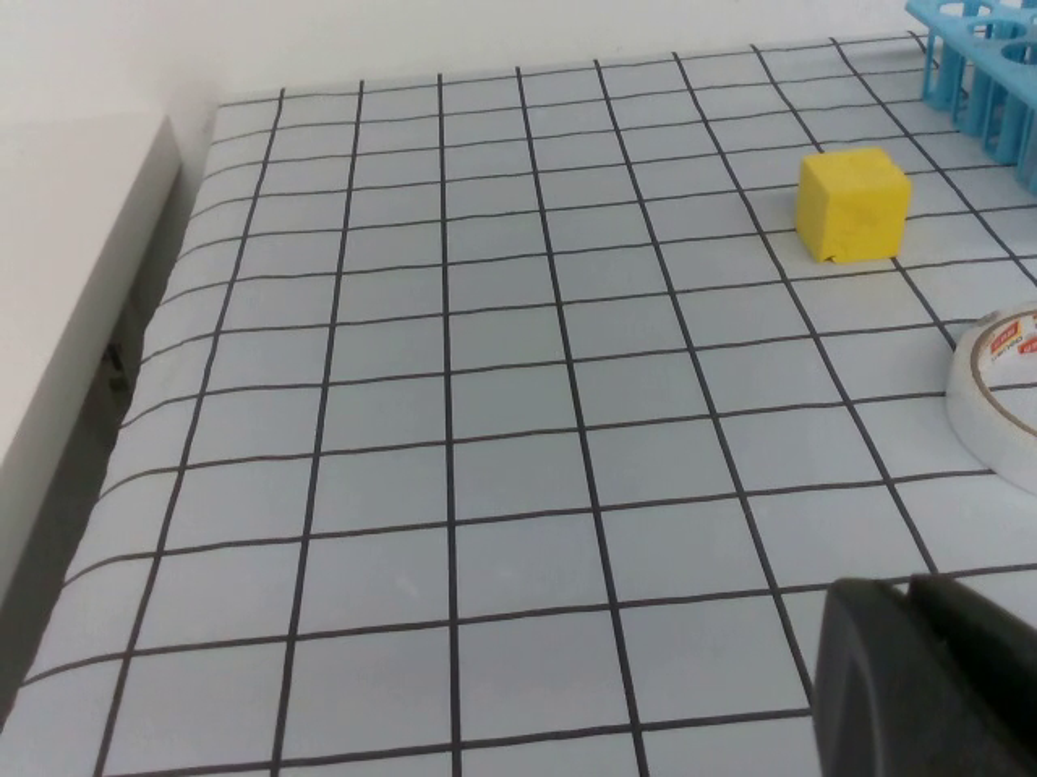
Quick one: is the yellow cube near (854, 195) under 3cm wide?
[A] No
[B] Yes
[A]
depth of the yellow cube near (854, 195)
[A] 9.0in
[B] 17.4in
[B]
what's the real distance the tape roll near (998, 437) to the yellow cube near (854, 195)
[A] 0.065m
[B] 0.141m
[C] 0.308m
[B]
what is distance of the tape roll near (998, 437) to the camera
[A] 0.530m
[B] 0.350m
[B]
